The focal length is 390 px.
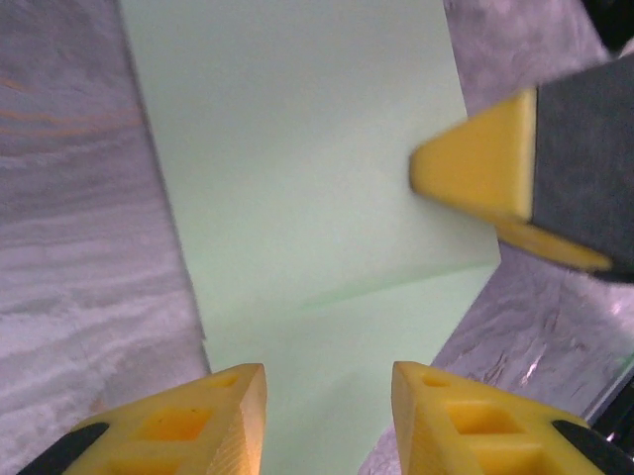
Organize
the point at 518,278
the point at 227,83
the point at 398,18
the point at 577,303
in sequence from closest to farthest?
the point at 227,83 → the point at 398,18 → the point at 518,278 → the point at 577,303

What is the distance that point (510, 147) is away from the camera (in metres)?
0.101

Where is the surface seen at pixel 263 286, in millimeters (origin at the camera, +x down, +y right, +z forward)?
(16, -20, 130)

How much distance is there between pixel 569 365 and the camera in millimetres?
237

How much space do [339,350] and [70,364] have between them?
0.280ft

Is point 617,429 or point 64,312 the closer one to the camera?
point 64,312

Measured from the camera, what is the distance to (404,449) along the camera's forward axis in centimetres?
8.2

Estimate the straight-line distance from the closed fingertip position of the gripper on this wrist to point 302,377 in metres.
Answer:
0.049

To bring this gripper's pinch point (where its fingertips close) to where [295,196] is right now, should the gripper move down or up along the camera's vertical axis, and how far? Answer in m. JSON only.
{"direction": "up", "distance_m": 0.049}

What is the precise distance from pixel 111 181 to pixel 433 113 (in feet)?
0.406

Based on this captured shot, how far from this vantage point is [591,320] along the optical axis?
0.810 ft

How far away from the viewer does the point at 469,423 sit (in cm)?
7.2

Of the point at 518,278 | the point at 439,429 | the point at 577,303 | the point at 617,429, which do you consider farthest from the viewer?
the point at 617,429

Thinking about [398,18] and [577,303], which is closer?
[398,18]

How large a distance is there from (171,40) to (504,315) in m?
0.190

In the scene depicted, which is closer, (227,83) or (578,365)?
(227,83)

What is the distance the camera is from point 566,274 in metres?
0.227

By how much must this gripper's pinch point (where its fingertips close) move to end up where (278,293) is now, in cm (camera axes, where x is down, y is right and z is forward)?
(-1.6, -1.6, 4.0)

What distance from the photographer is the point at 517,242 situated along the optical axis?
0.131 metres

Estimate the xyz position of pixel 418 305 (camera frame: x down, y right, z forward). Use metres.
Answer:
(0.028, 0.040, 0.160)

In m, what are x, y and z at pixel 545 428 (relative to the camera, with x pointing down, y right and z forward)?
(0.030, 0.035, 0.061)

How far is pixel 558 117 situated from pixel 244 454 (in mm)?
107

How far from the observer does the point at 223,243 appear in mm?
122

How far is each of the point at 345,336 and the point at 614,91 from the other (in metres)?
0.110

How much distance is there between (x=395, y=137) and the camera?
15.2 cm

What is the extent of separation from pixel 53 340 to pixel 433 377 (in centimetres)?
9.6

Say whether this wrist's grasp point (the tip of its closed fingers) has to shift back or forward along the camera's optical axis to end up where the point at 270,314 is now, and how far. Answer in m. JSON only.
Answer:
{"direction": "forward", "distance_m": 0.039}
